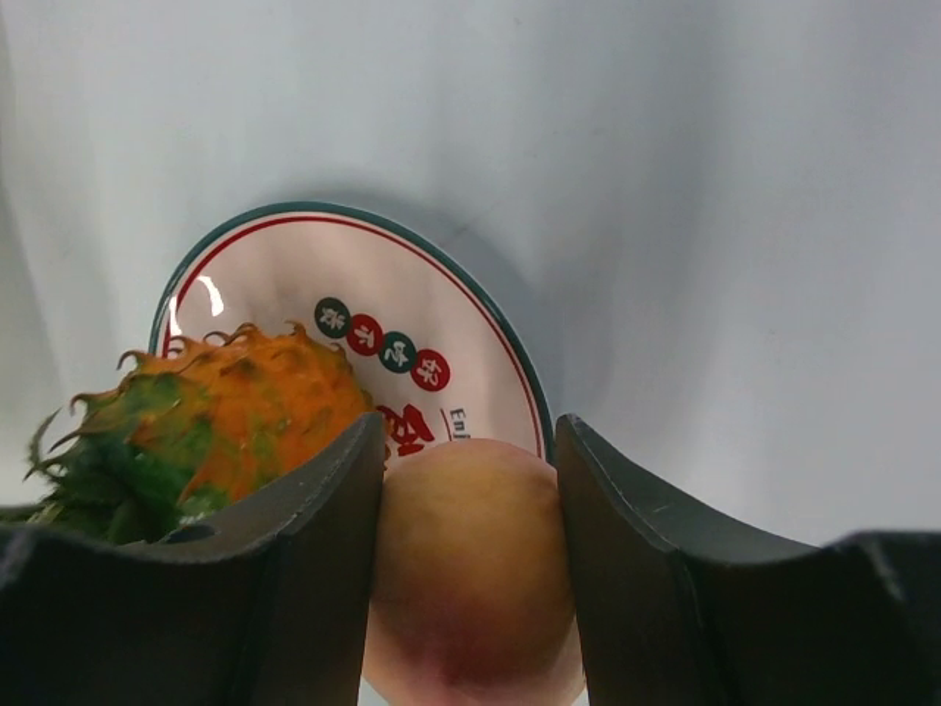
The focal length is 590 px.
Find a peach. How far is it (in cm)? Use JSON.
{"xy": [472, 609], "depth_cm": 10.9}
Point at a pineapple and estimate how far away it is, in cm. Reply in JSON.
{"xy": [213, 419], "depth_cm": 18.4}
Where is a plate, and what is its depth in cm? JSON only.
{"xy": [430, 344], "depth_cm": 23.8}
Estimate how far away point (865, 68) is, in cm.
18.2
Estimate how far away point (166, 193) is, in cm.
28.0
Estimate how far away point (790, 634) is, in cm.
4.5
